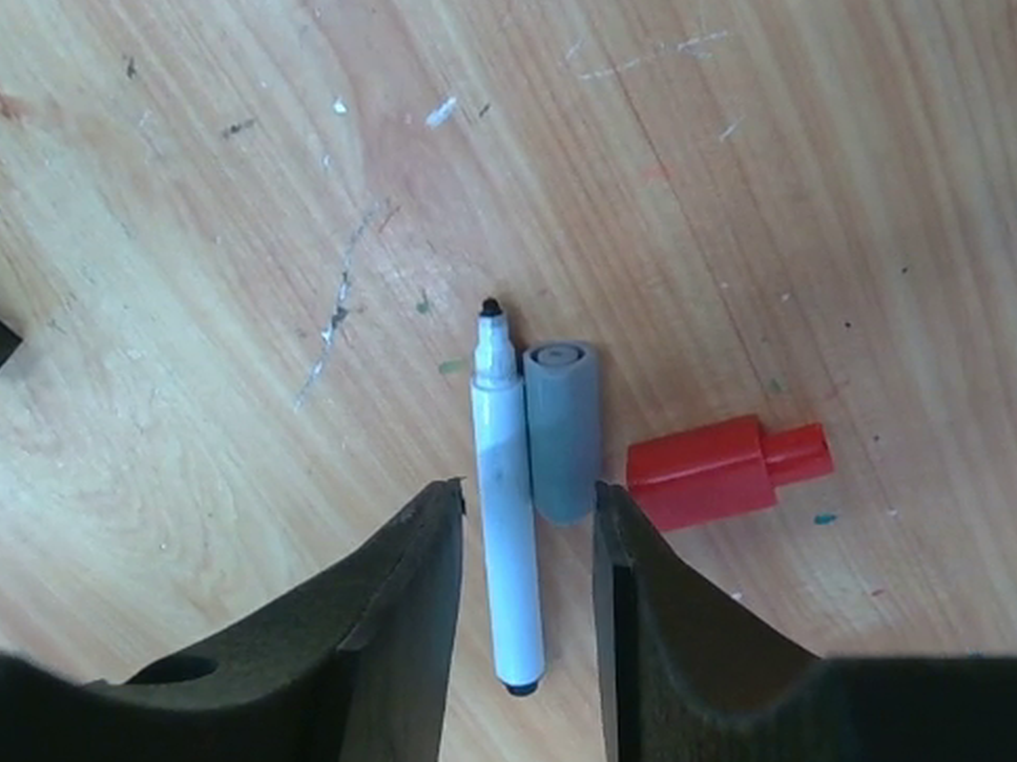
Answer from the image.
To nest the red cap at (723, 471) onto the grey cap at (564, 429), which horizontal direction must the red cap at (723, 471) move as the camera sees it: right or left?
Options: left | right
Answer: left
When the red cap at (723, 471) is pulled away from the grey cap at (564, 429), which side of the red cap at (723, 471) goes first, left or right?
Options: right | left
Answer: right
